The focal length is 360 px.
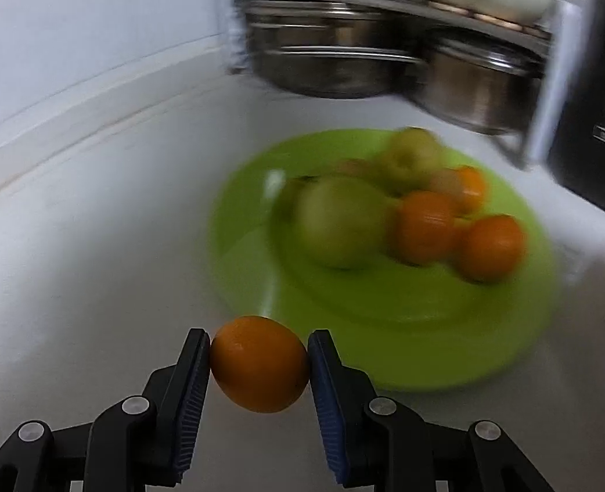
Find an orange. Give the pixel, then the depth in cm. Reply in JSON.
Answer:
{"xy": [259, 365], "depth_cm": 10.6}

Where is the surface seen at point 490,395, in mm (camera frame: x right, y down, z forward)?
(96, 72, 149)

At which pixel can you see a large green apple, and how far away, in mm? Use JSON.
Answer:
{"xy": [344, 223], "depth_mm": 172}

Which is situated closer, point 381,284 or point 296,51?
point 381,284

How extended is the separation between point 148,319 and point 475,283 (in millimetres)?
185

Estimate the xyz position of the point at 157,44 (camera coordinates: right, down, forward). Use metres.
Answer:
(-0.172, -0.251, 0.364)

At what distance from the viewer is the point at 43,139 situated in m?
0.293

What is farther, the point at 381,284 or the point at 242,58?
the point at 242,58

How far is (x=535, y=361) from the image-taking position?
6.32 inches

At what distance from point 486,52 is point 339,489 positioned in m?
0.372

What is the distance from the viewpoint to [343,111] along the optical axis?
36.5 centimetres

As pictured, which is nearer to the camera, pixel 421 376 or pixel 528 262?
pixel 421 376

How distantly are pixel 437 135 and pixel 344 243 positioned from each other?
230mm

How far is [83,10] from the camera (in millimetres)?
266

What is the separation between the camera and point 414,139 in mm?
223

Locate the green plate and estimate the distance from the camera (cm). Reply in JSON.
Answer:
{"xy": [407, 342], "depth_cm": 15.8}

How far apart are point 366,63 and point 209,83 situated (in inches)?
8.29

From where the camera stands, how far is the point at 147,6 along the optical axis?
0.324 m

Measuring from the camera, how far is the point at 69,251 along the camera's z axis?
8.34 inches

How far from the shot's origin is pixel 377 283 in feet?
0.629
